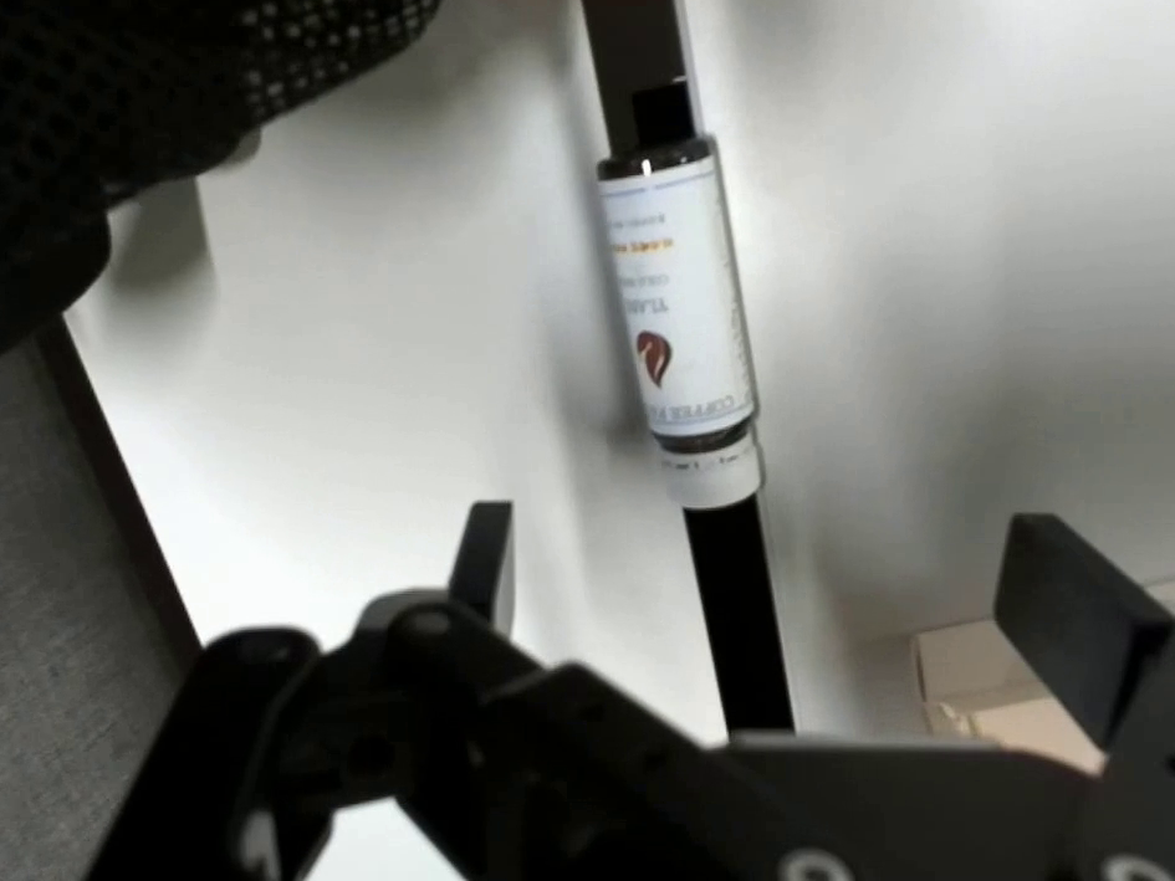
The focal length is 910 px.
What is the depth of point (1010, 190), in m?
0.18
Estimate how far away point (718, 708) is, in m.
0.24
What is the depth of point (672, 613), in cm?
23.7
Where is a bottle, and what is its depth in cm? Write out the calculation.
Pixel: (662, 189)
Endpoints: (645, 89), (713, 509)
Apparent size = sqrt((713 - 645)^2 + (509 - 89)^2) = 425 px
Actual size: about 9.2 cm
Distance = focal length * actual size / apparent size = 910 * 9.2 / 425 = 19.7 cm
